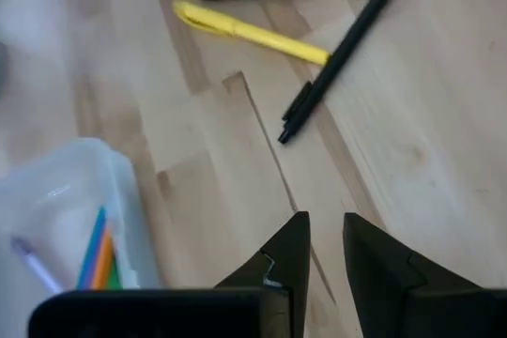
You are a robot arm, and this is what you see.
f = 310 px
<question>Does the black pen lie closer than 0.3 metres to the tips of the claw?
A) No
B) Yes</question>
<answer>B) Yes</answer>
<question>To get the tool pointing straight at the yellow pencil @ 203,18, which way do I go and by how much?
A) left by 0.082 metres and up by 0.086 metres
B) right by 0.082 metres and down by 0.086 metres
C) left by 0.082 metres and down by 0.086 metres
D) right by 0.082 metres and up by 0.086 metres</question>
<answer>A) left by 0.082 metres and up by 0.086 metres</answer>
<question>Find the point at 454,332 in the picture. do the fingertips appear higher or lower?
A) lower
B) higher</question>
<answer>B) higher</answer>
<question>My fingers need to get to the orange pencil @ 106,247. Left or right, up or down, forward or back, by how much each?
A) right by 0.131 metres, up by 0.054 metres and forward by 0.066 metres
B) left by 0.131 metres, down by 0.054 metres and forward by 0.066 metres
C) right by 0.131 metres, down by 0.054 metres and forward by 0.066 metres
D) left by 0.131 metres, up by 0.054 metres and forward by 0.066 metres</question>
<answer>B) left by 0.131 metres, down by 0.054 metres and forward by 0.066 metres</answer>
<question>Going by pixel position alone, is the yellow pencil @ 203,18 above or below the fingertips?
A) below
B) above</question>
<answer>B) above</answer>
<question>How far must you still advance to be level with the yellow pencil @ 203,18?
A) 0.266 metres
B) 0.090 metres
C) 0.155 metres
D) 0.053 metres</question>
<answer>C) 0.155 metres</answer>
